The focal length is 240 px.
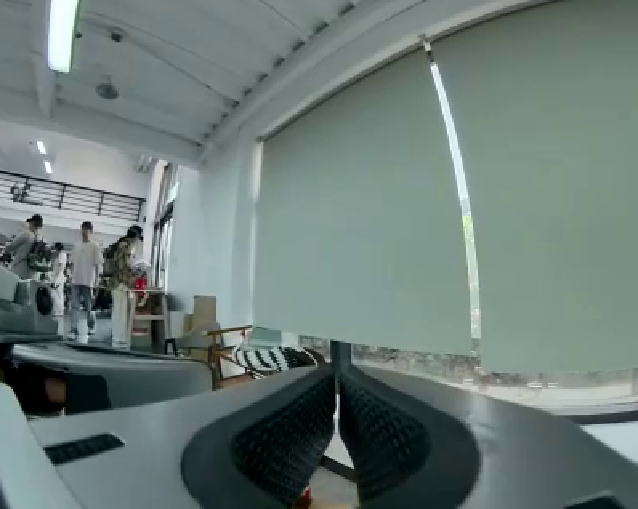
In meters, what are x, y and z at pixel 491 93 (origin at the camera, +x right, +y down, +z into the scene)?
(0.946, -0.891, 0.990)

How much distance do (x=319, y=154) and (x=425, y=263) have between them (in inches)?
48.29

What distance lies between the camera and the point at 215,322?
8.048 ft

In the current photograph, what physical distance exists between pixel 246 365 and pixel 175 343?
4.665 ft

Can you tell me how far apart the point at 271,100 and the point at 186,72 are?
0.956 metres

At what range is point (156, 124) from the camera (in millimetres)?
2681

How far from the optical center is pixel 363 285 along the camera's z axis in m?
1.484

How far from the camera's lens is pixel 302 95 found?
6.269ft

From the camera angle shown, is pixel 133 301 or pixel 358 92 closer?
pixel 358 92

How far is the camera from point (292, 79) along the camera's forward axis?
189.5 centimetres

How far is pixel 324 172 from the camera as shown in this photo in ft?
5.962

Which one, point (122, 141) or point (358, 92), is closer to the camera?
point (358, 92)

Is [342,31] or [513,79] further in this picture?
[342,31]

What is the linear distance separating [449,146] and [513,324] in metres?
0.984

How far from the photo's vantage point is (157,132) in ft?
9.303

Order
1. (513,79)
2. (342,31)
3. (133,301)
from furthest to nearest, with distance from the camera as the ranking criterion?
(133,301)
(342,31)
(513,79)

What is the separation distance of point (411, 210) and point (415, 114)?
2.101 ft

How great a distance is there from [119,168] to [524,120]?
371.64 inches

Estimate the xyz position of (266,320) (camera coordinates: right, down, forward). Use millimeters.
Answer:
(-475, 605, 2147)

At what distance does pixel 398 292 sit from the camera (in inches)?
51.94

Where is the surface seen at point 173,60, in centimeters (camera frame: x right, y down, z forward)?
(-143.8, -185.8, 175.6)

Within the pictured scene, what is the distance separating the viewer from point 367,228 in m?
1.501

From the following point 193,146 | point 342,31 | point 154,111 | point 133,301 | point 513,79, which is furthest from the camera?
point 193,146
